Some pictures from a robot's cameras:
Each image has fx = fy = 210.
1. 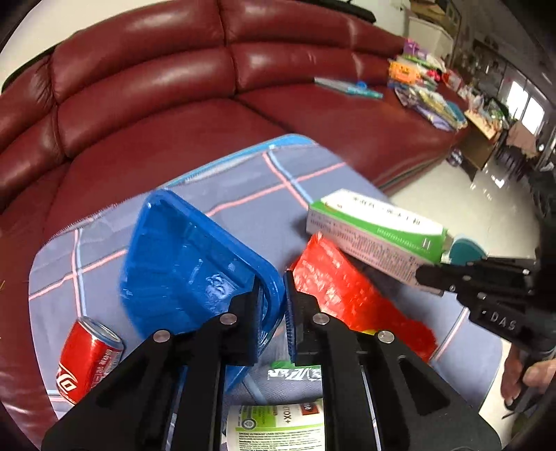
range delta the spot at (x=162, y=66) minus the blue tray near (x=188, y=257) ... 33.4 cm
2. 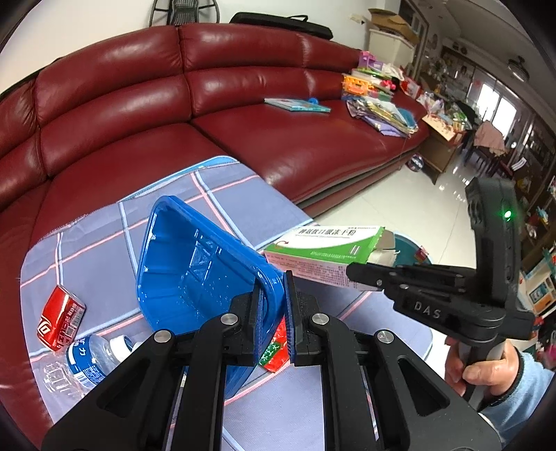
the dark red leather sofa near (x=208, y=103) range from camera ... 81.2 cm
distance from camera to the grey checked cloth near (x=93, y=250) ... 27.6 cm
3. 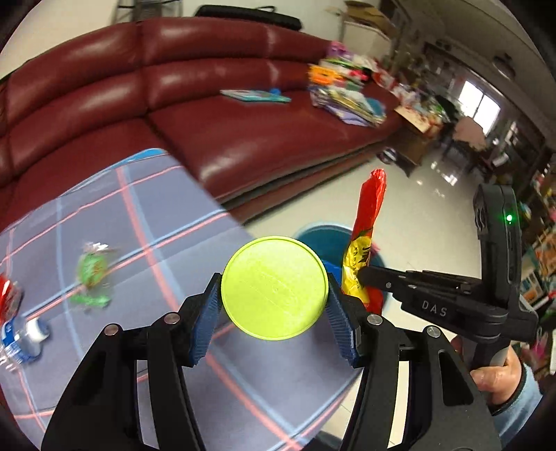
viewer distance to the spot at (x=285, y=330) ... 9.4 cm
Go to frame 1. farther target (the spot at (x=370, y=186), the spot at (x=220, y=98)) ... the spot at (x=220, y=98)
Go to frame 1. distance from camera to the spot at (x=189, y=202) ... 27.3 cm
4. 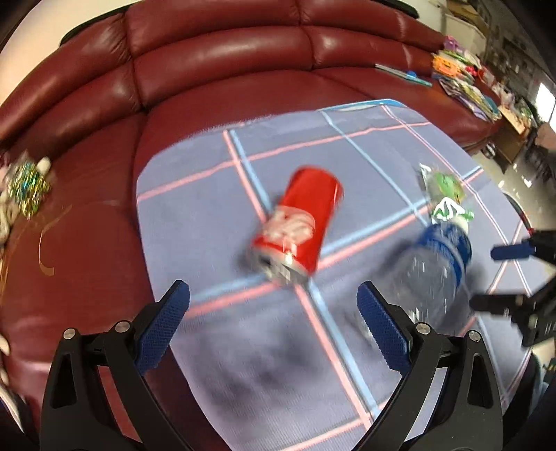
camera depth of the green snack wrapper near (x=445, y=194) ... 21.1 cm
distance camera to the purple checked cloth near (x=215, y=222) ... 21.8 cm
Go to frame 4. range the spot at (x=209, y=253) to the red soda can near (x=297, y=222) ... 9.7 cm
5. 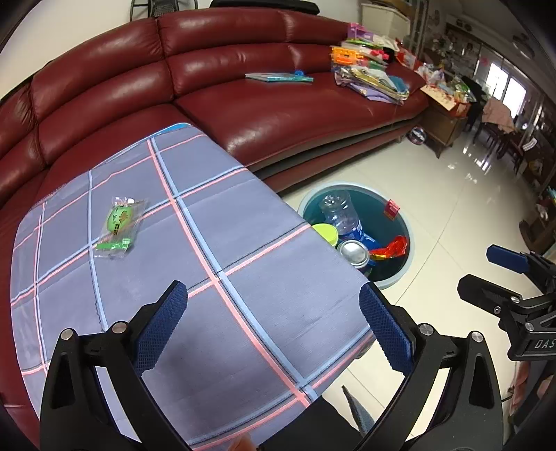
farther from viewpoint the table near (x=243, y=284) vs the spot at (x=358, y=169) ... the spot at (x=358, y=169)
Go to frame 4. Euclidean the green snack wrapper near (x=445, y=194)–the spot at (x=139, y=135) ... 67.7 cm
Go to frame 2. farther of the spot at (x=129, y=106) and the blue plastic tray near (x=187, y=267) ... the spot at (x=129, y=106)
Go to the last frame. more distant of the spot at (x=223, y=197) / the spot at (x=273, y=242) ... the spot at (x=223, y=197)
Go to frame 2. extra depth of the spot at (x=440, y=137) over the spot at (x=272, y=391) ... 106.7 cm
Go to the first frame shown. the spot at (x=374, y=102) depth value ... 71.8 cm
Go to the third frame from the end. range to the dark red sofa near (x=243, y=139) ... 62.9 cm
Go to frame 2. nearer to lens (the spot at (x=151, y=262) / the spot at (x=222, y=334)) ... the spot at (x=222, y=334)
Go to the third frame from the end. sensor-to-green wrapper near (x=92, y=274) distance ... 20.2 cm
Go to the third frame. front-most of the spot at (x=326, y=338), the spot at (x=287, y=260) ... the spot at (x=287, y=260)
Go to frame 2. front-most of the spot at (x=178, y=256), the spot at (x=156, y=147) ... the spot at (x=178, y=256)
